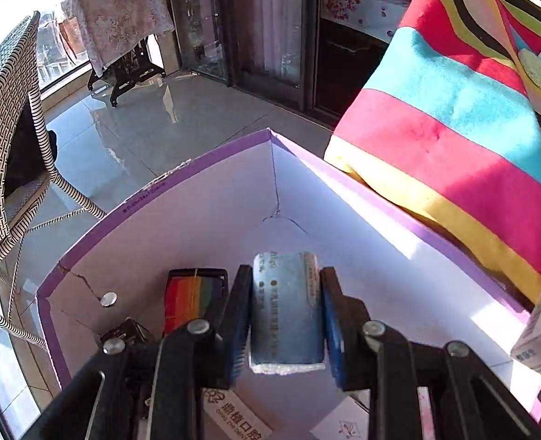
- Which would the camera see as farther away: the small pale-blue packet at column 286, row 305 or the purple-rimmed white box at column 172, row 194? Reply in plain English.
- Of the small pale-blue packet at column 286, row 305 and the purple-rimmed white box at column 172, row 194, the one with the larger depth is the purple-rimmed white box.
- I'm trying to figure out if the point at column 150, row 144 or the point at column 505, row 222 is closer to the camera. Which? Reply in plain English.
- Checking the point at column 150, row 144 against the point at column 505, row 222, the one with less depth is the point at column 505, row 222.
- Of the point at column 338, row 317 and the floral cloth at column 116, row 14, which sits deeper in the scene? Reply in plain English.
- Of the point at column 338, row 317 and the floral cloth at column 116, row 14, the camera is farther from the floral cloth at column 116, row 14.
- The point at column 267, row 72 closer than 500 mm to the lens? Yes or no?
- no
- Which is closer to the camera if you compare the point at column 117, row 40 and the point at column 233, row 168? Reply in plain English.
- Between the point at column 117, row 40 and the point at column 233, row 168, the lens is nearest to the point at column 233, row 168.
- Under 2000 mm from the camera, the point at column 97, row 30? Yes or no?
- yes
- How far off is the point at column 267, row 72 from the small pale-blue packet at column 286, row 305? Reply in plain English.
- Measured in 3D, the distance from the small pale-blue packet at column 286, row 305 to the point at column 267, row 72 is 1358 mm.
